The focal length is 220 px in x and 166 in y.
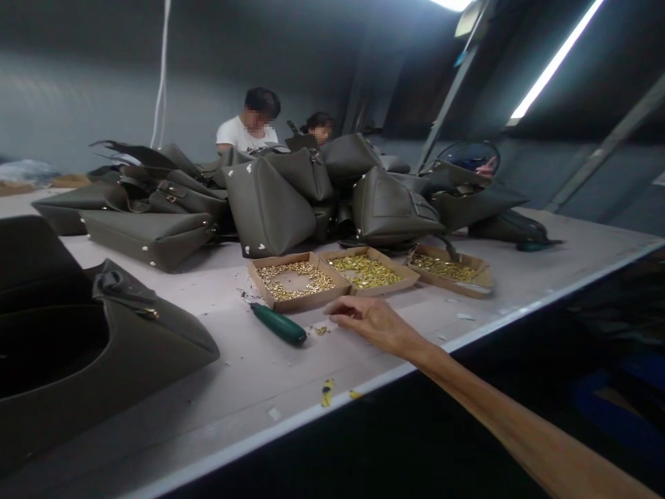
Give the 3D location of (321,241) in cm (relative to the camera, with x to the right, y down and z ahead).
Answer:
(-3.3, -2.9, 62.3)

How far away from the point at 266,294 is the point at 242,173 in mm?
344

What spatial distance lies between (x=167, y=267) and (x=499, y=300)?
66.3 cm

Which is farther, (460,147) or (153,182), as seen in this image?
(460,147)

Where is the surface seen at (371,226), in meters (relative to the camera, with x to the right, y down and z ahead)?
(0.087, -0.070, 0.544)

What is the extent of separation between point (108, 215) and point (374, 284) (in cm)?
58.8

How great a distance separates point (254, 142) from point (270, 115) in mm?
233

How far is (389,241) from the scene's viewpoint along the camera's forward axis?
0.550 meters

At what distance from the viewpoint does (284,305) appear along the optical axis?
0.342m

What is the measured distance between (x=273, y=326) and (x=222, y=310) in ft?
0.316

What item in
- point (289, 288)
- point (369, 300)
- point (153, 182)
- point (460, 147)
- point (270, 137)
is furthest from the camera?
point (460, 147)

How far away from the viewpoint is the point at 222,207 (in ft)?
1.746

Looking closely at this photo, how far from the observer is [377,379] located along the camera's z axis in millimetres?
283

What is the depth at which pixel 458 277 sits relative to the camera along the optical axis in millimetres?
562

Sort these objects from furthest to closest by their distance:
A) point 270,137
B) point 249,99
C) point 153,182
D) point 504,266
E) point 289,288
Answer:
point 270,137 > point 249,99 > point 504,266 > point 153,182 > point 289,288

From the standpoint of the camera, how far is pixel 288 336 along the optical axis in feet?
0.971

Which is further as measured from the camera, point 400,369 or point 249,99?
point 249,99

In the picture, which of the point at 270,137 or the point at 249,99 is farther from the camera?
the point at 270,137

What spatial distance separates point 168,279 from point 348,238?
467 millimetres

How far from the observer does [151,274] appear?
0.370 metres

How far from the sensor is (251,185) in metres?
0.446

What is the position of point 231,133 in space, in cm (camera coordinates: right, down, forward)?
(-64.8, -100.1, 132.0)

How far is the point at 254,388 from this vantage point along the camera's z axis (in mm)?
236
